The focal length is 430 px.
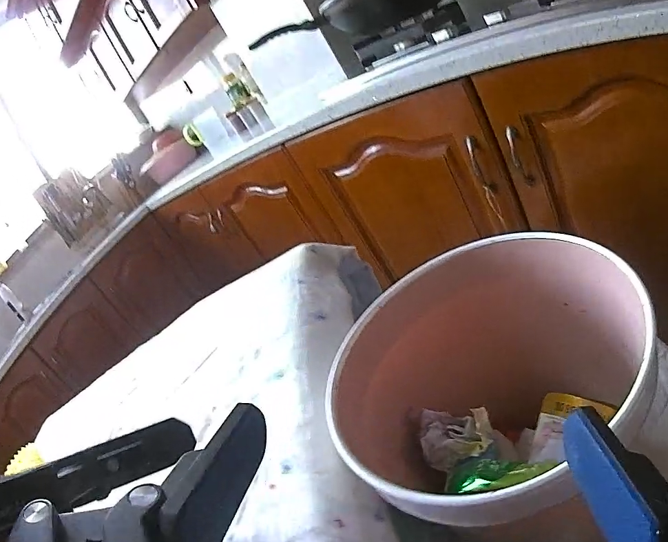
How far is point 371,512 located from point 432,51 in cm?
68.9

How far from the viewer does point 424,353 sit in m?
0.322

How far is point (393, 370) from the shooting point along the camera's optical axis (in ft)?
1.010

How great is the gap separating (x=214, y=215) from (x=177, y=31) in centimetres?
67.0

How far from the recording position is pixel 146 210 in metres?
1.529

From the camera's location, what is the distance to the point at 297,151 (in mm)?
885

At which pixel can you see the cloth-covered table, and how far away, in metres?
(279, 481), 0.250 metres

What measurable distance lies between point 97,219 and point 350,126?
144.8 cm

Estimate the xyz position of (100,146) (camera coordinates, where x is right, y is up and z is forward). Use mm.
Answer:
(-1260, 653, 1936)

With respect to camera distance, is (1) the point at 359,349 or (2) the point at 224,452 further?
(1) the point at 359,349

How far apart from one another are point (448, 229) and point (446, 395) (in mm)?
518

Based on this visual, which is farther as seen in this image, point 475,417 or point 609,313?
point 475,417

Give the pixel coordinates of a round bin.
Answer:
(540, 294)

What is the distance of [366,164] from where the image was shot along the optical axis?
80.4 centimetres

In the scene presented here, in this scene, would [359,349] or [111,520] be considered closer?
[111,520]

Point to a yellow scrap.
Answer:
(22, 458)

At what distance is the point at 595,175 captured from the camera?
546 mm

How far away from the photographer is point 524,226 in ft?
2.267

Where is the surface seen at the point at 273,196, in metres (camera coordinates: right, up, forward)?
(-0.154, 0.185, 1.042)

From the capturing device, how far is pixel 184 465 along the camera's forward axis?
0.288 feet
